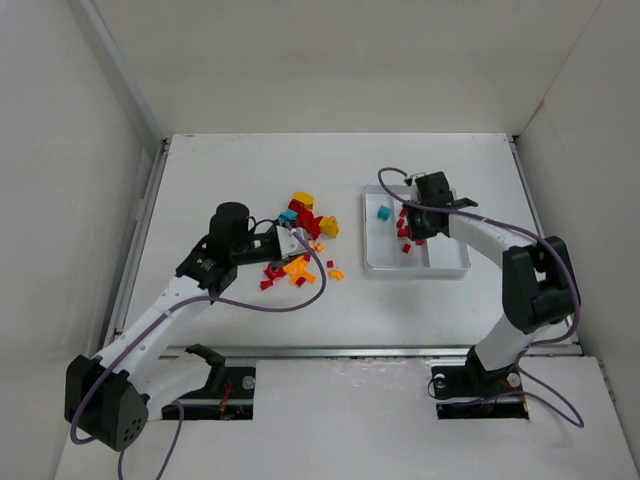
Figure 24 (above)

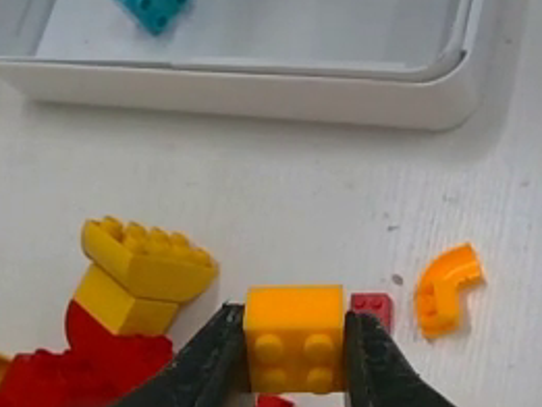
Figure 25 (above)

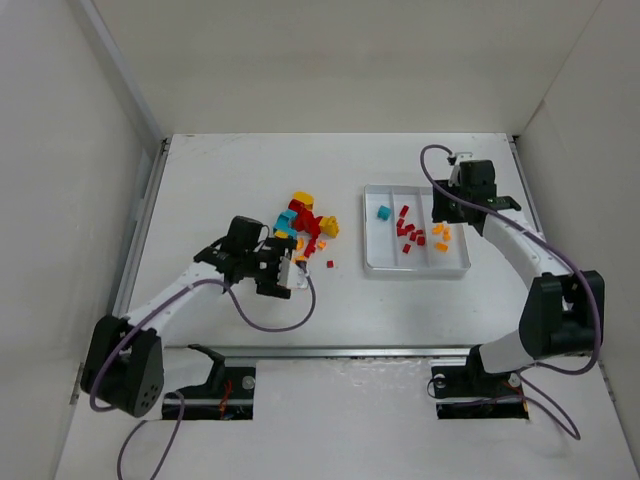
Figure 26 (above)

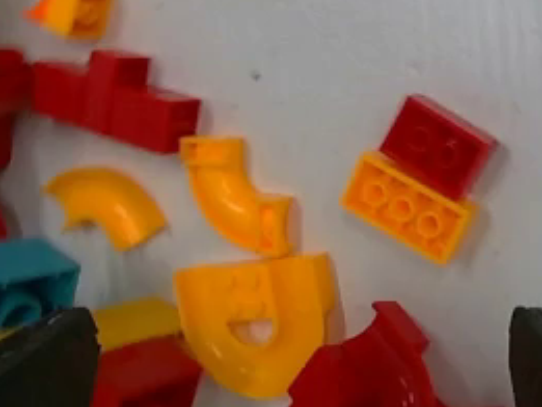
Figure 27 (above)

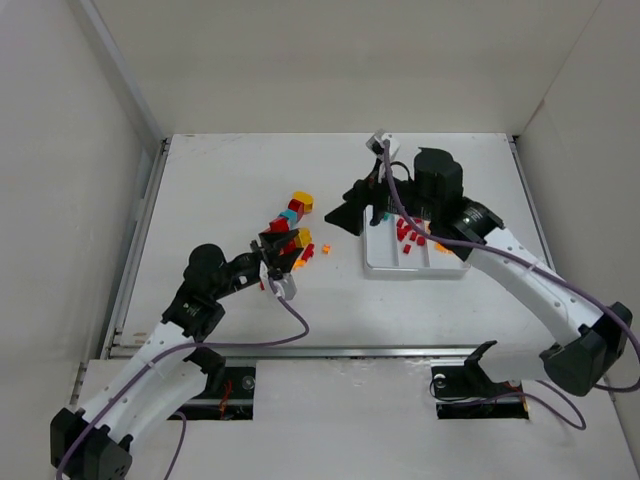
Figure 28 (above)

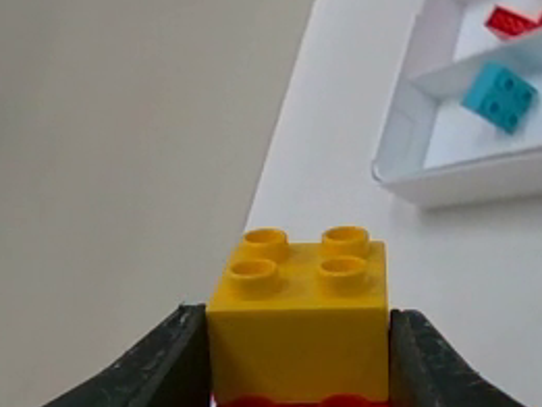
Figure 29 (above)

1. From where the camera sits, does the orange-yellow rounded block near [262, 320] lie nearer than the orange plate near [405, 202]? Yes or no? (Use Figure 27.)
no
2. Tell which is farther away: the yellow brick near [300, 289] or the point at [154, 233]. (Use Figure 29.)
the point at [154, 233]
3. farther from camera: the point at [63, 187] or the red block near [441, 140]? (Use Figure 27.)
the point at [63, 187]
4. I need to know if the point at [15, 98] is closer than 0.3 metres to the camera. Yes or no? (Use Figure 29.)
no
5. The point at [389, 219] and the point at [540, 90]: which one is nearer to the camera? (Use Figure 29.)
the point at [540, 90]
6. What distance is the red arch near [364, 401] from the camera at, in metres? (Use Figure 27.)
approx. 0.208 metres
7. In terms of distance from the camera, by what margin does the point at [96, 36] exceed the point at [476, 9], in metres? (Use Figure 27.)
approx. 0.055 metres
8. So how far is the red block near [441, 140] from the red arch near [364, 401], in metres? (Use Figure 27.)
approx. 0.070 metres
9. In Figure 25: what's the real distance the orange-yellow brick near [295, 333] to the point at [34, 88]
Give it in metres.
approx. 0.362 metres
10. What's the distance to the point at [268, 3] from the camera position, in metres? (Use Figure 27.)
approx. 0.221 metres
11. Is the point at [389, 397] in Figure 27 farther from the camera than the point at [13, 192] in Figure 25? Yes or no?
no
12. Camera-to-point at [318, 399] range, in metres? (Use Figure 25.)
approx. 0.347 metres
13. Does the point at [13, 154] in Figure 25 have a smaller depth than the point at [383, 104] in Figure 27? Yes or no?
no
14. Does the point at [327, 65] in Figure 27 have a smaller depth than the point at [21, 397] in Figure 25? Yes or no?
yes
